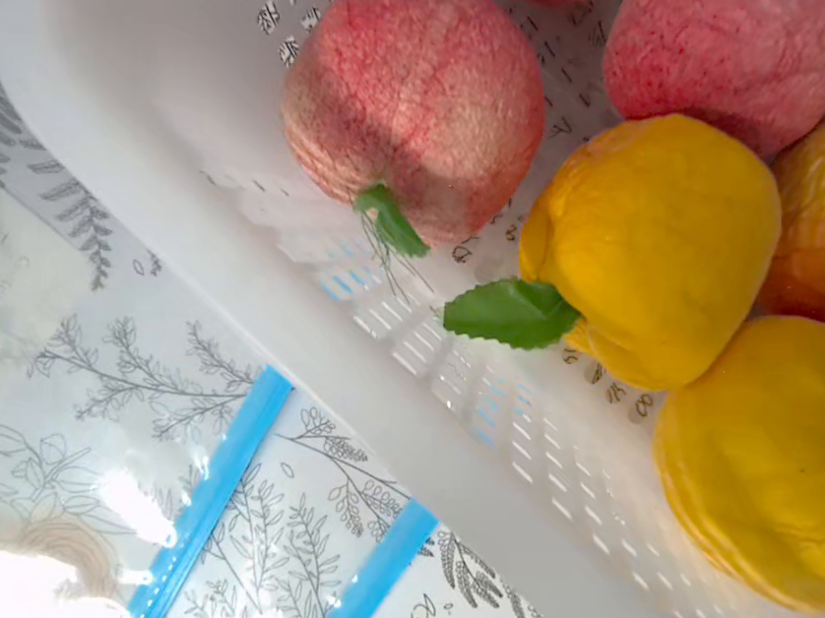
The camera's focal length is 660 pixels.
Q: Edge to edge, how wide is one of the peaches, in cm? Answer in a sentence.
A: The estimated width of one of the peaches is 5.5 cm.
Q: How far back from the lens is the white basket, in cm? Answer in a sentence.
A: The white basket appears at a camera distance of 12.2 cm.
